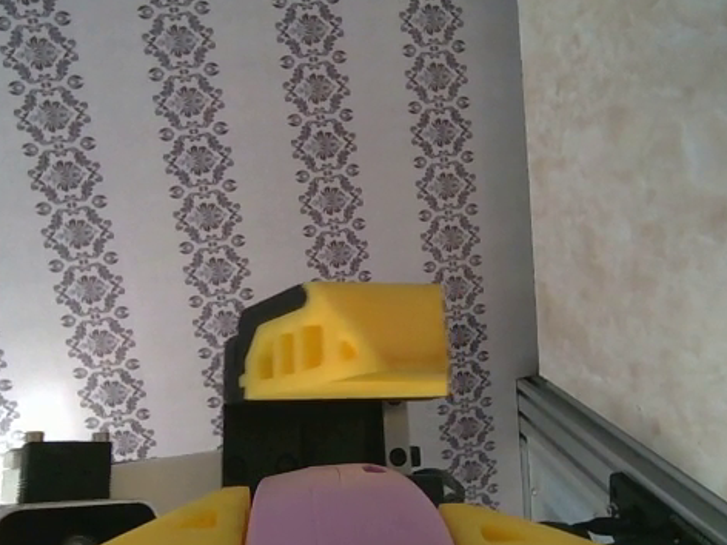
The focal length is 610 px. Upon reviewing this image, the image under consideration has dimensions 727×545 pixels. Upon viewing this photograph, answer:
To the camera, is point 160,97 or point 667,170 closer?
point 667,170

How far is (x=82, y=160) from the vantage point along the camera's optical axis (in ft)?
2.064

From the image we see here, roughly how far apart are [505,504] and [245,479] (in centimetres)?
68.1

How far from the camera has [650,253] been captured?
0.456 metres

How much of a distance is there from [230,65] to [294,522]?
0.634 metres

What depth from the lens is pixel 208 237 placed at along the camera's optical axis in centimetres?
66.4

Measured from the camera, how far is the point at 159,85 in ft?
2.076

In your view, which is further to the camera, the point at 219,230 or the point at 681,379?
the point at 219,230

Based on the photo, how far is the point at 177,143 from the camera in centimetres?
64.4

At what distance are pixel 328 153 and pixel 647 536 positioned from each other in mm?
476

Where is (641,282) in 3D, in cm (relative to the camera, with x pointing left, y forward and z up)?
(-21.6, 47.1, -0.8)

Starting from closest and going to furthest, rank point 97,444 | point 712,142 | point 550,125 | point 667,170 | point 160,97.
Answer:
point 97,444 < point 712,142 < point 667,170 < point 550,125 < point 160,97

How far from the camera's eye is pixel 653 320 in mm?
461

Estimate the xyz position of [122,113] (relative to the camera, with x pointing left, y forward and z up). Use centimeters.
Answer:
(24.9, 63.0, 16.4)

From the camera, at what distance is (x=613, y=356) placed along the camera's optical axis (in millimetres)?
524

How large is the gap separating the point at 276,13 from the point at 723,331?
0.516 m

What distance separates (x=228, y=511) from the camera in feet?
0.270

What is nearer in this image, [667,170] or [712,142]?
[712,142]

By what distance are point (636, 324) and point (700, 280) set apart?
8.7 cm

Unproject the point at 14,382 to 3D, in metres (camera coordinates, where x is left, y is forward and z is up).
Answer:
(0.381, 0.649, -0.120)

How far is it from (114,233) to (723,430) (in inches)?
22.91

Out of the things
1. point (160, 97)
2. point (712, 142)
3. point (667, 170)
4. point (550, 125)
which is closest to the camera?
point (712, 142)

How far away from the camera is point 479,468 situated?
29.86 inches
